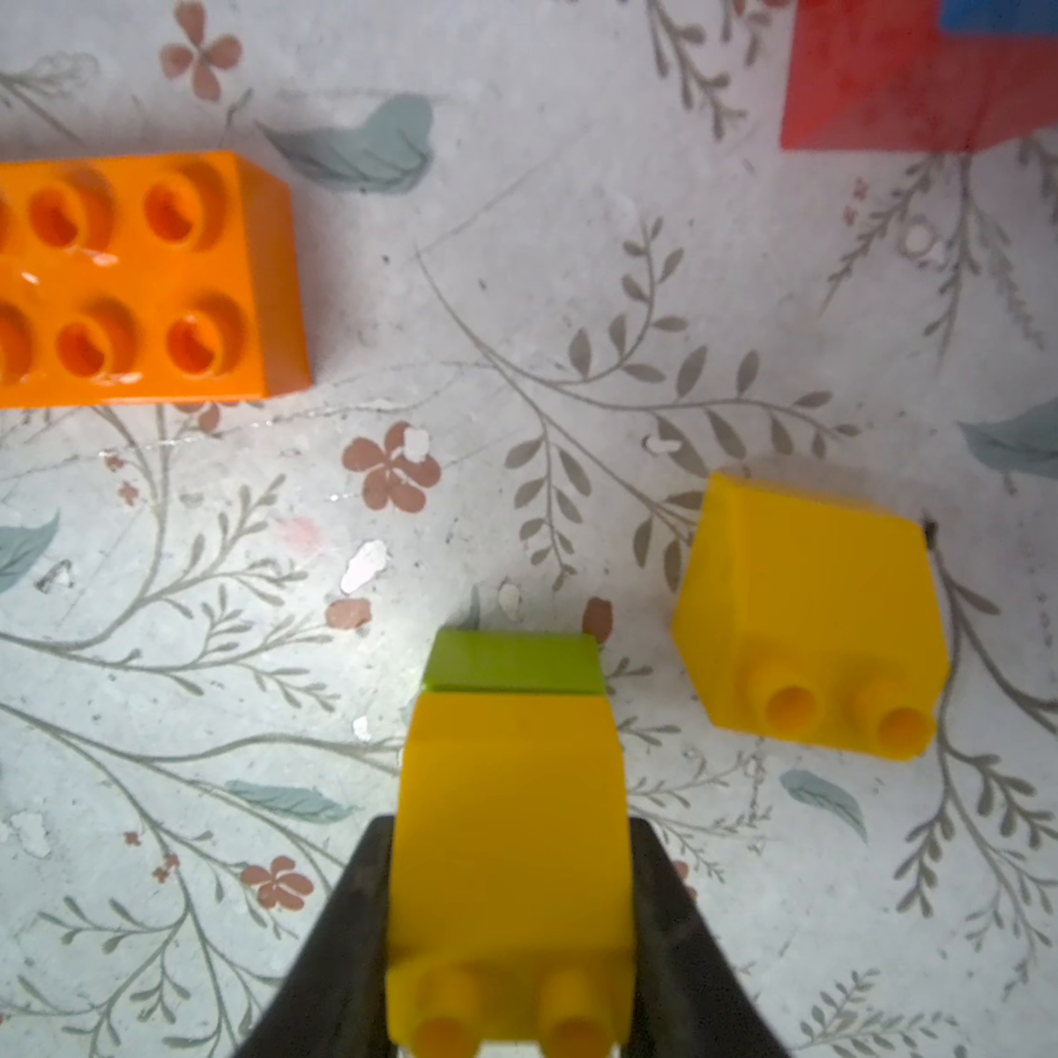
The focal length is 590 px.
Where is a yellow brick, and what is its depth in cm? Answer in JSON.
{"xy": [808, 629], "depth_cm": 8.5}
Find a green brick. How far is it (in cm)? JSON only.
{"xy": [513, 663], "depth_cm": 10.4}
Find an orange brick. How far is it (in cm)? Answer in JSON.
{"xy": [101, 280], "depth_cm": 8.5}
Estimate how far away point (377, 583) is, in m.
0.12
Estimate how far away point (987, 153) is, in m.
0.09
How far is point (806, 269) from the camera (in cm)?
9.9
